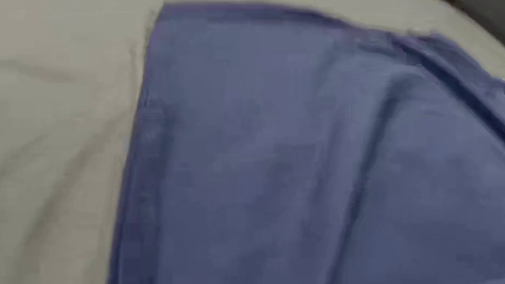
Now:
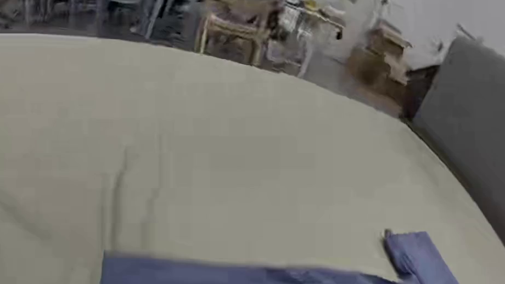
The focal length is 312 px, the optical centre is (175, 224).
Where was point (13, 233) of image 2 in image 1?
[29, 86]
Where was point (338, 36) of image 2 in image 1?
out of view
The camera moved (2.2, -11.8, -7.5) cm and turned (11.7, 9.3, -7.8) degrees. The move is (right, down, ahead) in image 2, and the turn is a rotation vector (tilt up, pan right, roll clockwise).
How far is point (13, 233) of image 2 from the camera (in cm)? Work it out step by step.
Same point in image 1: (29, 86)
Lens distortion: too large to triangulate
Depth by eye ≈ 35.1 cm
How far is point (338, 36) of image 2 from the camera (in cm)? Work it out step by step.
Same point in image 1: out of view, so can't triangulate
Depth by eye ≈ 257.0 cm
